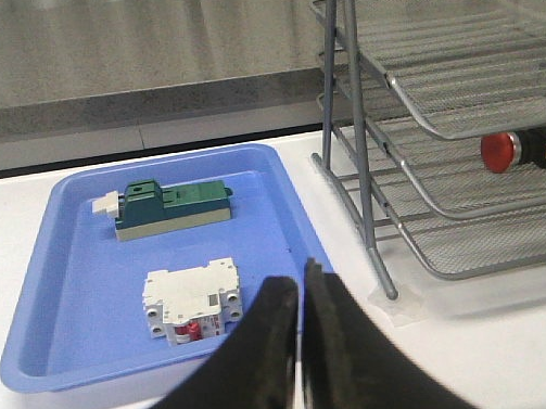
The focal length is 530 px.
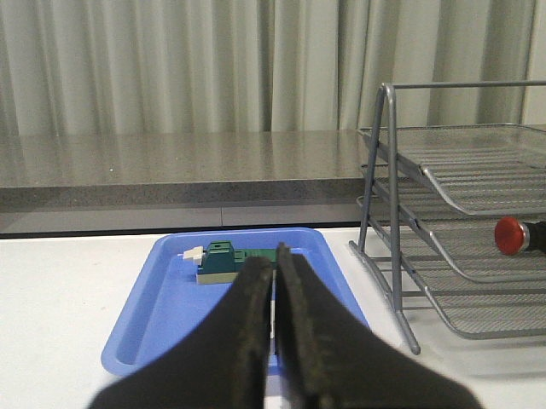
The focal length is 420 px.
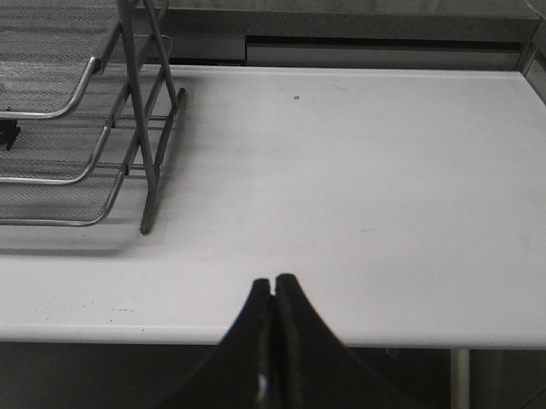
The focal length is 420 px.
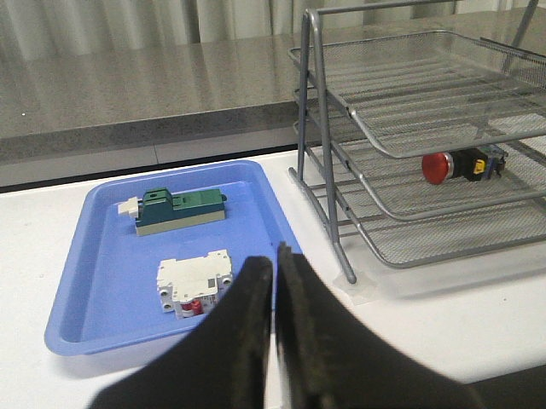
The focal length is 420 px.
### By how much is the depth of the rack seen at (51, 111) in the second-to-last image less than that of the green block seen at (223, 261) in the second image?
9.2 inches

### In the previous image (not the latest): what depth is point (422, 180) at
20.6 inches

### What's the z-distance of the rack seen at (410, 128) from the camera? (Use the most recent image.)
16.5 inches

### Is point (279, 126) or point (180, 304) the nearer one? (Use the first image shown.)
Point (180, 304)

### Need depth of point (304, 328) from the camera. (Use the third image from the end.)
3.1 inches

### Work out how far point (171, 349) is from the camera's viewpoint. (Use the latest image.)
2.8 inches

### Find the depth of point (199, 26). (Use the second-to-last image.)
25.4 inches

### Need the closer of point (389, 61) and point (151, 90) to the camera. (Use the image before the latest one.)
Point (151, 90)

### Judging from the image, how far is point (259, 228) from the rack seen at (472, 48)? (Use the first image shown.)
10.9 inches

